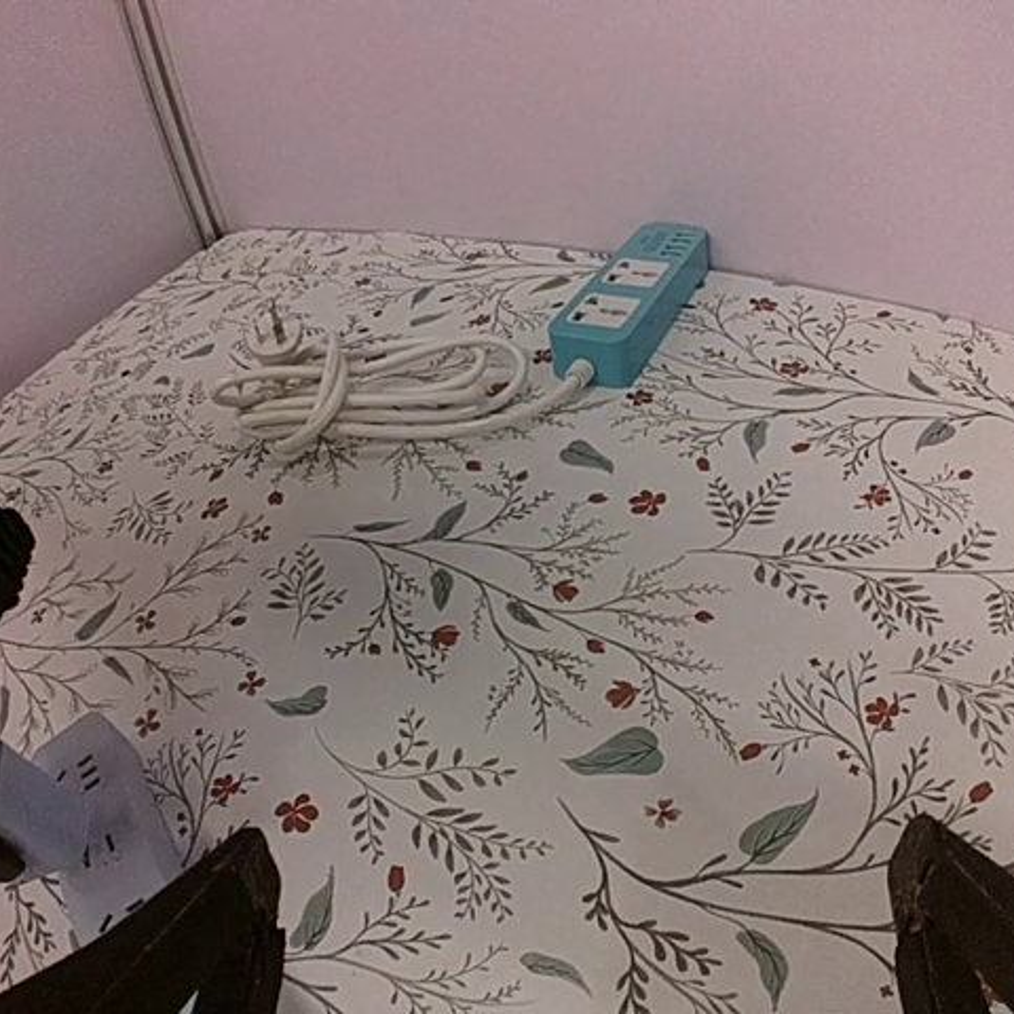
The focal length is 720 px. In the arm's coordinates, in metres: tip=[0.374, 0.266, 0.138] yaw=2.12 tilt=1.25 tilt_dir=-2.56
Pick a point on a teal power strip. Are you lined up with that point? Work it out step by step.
Teal power strip: at (630, 307)
Going straight down, the gripper lands at: (637, 993)
Offset right in the image ≈ 0.022 m
Offset up in the image ≈ 0.337 m
Image right, in the arm's axes = (cos(yaw), sin(yaw)) = (cos(2.12), sin(2.12)) = (-0.522, 0.853)
Image up, in the arm's axes = (-sin(yaw), cos(yaw)) = (-0.853, -0.522)
Move = offset right · image right + offset up · image up = 0.022 · (-0.522, 0.853) + 0.337 · (-0.853, -0.522) = (-0.299, -0.157) m
Goal = tip + move = (0.374, 0.266) + (-0.299, -0.157) = (0.075, 0.109) m
Length of the move = √((-0.299)² + (-0.157)²) = 0.338 m
Lined up (within 0.02 m)? 0.338 ≥ 0.02, so no
